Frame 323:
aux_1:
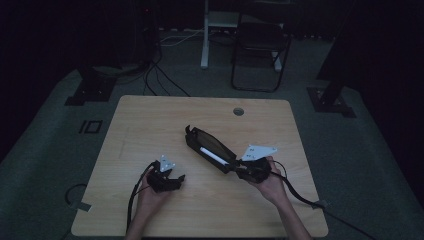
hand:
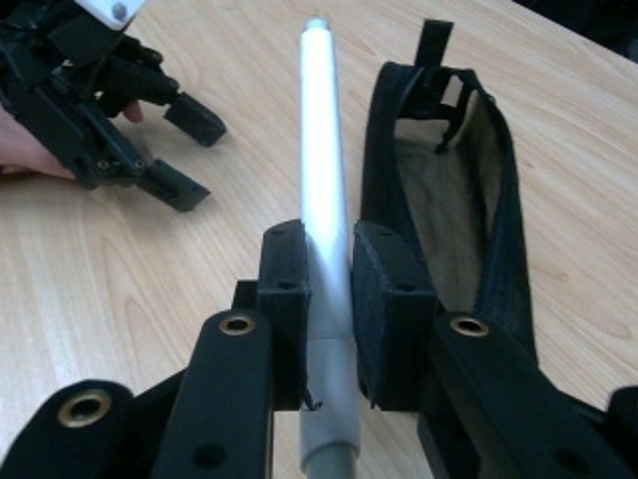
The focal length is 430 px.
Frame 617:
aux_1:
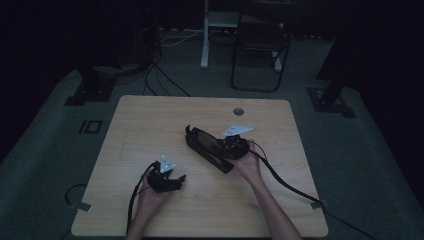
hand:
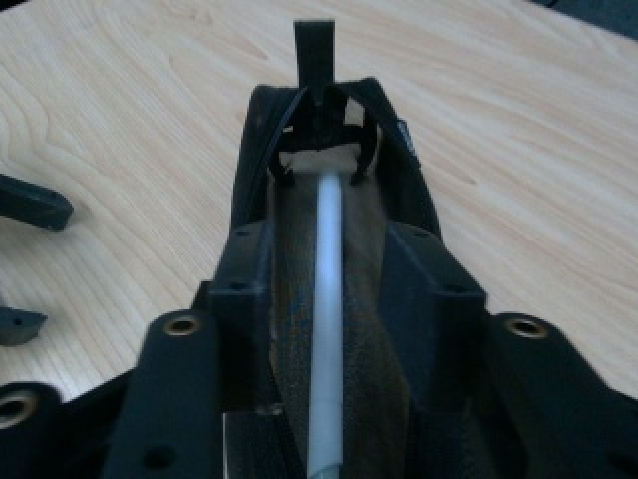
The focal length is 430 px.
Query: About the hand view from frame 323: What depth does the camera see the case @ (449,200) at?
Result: 11.7 inches.
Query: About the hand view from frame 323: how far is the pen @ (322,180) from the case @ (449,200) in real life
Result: 8.1 inches.
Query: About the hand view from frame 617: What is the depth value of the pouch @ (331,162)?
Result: 10.1 inches.
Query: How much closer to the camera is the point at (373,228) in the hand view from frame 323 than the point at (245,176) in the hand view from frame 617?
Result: 2.6 inches.
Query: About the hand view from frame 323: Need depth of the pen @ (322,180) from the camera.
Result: 4.3 inches.
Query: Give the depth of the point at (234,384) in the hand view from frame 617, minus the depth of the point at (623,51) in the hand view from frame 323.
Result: -59.7 inches.
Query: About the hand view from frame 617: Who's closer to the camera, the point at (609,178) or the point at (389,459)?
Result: The point at (389,459).
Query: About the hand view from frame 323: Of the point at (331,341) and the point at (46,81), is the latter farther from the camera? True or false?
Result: True.
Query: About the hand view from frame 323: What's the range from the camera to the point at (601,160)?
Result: 13.0 inches.
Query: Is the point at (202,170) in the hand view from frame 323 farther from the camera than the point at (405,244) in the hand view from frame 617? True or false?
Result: True.
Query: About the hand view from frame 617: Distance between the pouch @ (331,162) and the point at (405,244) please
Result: 6.7 inches.
